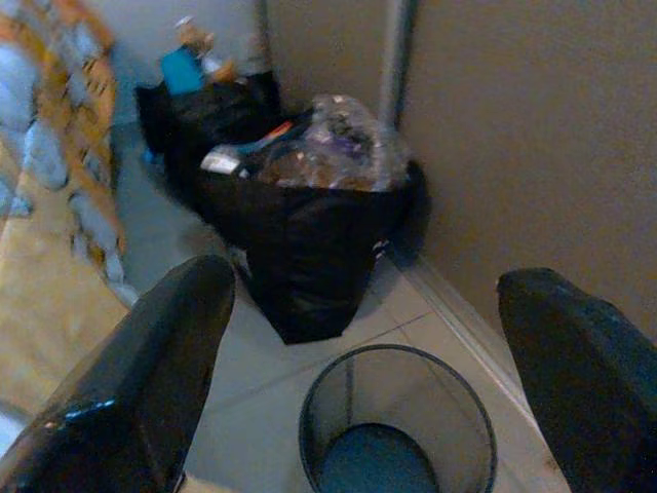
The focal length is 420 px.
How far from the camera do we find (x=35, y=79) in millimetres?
566

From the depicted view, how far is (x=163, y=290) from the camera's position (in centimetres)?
8.0

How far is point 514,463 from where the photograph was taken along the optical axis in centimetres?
69.4

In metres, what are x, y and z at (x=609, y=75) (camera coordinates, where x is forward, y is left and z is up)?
(0.493, -0.330, 0.203)

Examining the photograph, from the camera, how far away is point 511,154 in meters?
0.658

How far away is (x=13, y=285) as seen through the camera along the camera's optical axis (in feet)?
0.923

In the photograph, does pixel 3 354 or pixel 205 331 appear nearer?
pixel 205 331

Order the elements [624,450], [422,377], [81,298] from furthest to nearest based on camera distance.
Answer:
[422,377], [81,298], [624,450]

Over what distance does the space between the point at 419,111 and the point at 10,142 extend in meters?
0.665

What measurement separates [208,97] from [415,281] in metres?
0.679

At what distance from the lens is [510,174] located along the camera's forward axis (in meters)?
0.673

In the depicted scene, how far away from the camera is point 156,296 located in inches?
3.04

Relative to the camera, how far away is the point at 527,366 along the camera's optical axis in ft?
0.295

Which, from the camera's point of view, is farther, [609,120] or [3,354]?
[609,120]

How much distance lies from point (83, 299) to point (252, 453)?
49.6 cm

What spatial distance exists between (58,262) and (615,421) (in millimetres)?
386

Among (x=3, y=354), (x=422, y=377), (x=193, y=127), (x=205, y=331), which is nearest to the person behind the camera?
(x=205, y=331)

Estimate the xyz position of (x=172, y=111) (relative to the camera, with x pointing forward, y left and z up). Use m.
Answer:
(1.018, 0.390, 0.329)

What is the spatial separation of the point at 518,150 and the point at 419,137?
24.8 cm

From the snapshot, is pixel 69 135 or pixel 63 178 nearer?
pixel 63 178

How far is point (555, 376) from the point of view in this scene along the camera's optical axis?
0.078 meters

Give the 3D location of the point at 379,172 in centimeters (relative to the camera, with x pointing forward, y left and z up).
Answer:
(76.9, -8.7, 13.5)

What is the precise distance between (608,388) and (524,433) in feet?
2.629
